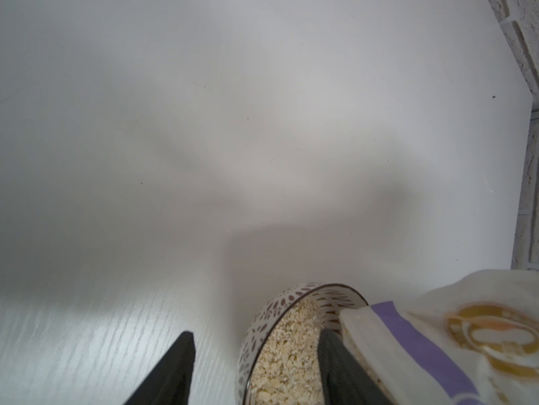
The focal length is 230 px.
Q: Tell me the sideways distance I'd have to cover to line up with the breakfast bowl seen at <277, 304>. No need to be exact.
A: 0.01 m to the right
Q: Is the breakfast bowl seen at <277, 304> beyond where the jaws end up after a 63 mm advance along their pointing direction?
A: nope
